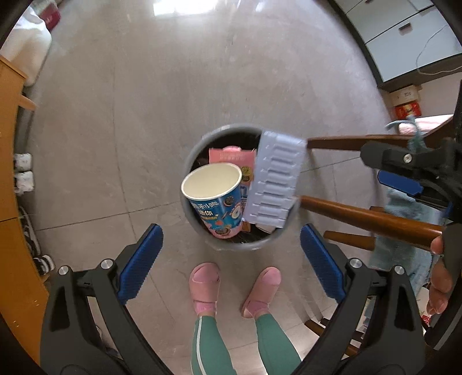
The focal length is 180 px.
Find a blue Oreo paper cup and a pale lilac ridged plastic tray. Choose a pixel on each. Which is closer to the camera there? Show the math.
Blue Oreo paper cup: at (215, 196), depth ~ 22.9 cm
Pale lilac ridged plastic tray: at (274, 179), depth ~ 27.6 cm
Depths: 22.9 < 27.6
Closer: blue Oreo paper cup
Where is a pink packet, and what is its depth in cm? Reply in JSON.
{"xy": [231, 156], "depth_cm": 29.1}
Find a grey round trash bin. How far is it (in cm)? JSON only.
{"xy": [192, 153], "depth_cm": 30.6}
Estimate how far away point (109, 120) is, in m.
0.442
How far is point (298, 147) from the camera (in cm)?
27.1
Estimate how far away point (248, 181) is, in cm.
28.9
